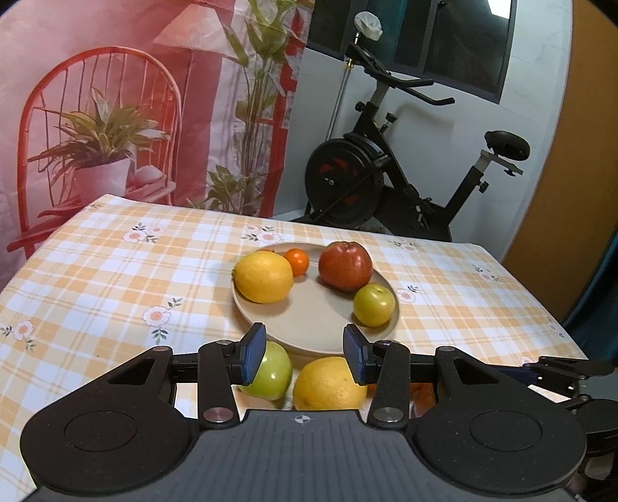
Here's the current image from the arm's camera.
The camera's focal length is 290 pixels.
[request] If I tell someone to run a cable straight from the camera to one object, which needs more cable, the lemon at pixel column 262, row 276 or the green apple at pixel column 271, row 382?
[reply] The lemon
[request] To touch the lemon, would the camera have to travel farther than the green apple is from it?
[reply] Yes
